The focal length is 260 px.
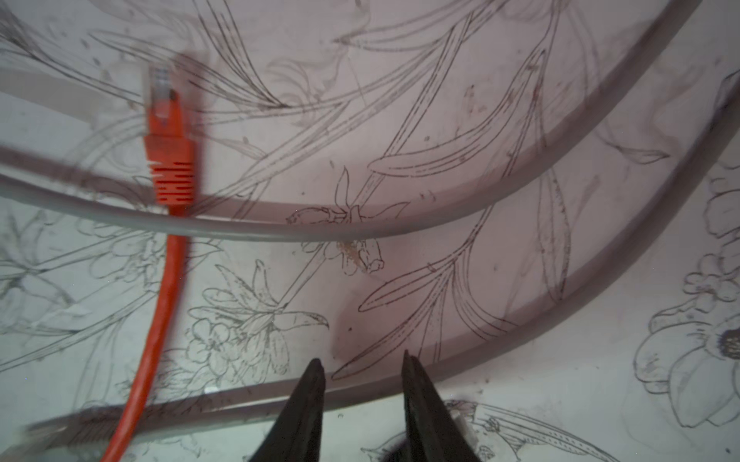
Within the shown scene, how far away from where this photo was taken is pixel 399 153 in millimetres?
101

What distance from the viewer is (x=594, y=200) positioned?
0.107m

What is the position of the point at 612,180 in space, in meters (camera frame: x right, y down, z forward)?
(0.102, -0.017, 0.106)

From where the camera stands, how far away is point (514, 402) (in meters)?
0.113

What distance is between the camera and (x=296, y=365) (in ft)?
0.350

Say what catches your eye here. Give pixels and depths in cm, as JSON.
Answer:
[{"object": "orange plug", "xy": [168, 152], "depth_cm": 8.8}]

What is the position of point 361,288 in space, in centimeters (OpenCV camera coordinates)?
(-0.1, 2.4, 10.5)

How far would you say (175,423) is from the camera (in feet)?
0.347

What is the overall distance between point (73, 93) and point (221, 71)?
0.053m

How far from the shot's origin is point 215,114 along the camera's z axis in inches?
3.81

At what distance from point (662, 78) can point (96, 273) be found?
0.762ft

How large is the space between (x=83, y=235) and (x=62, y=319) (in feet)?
0.107

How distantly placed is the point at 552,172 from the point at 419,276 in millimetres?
66

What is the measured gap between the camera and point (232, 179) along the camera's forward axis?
99 millimetres

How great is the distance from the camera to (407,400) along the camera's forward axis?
90mm
